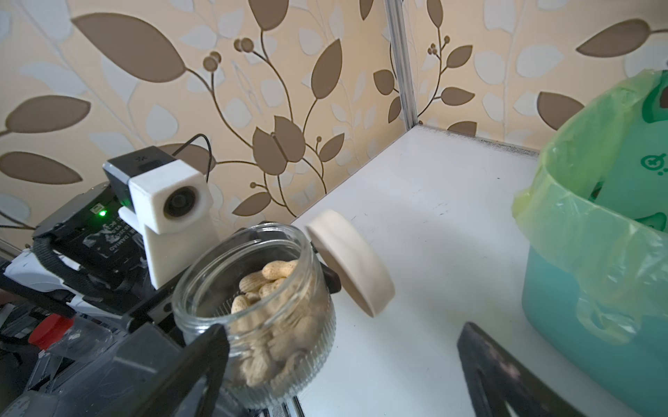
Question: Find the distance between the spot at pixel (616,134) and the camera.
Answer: 0.254m

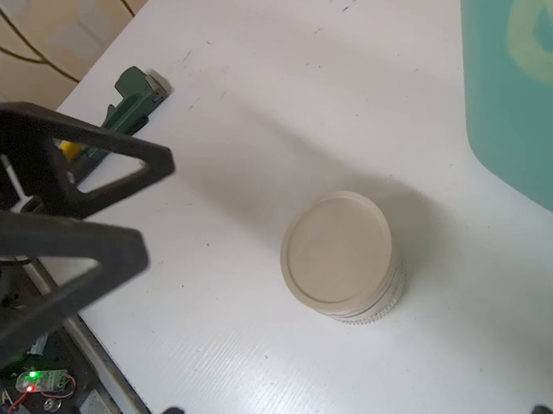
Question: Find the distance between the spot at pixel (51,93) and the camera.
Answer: 0.647m

